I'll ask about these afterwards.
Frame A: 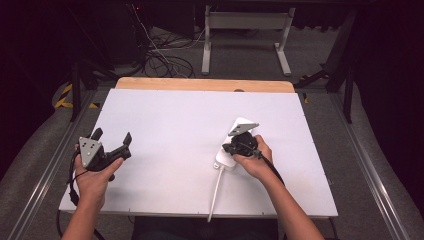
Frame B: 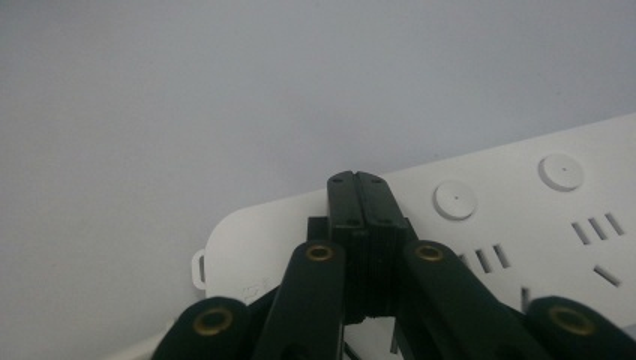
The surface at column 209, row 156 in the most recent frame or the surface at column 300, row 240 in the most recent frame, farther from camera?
The surface at column 209, row 156 in the most recent frame.

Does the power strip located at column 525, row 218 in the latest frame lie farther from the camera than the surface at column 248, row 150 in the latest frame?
No.

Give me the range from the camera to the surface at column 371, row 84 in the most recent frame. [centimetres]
Approximately 18.9 cm.

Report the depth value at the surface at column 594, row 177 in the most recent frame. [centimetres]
Approximately 12.3 cm.

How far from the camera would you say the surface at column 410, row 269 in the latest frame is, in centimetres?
Approximately 6.6 cm.

